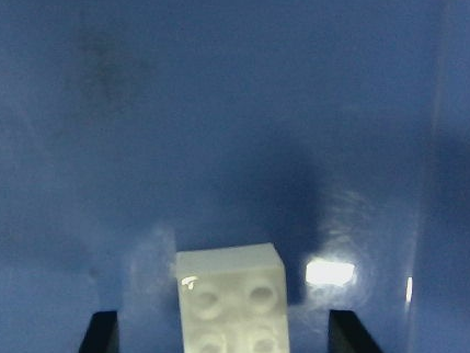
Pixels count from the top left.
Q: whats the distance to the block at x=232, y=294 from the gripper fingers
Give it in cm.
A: 1.5 cm
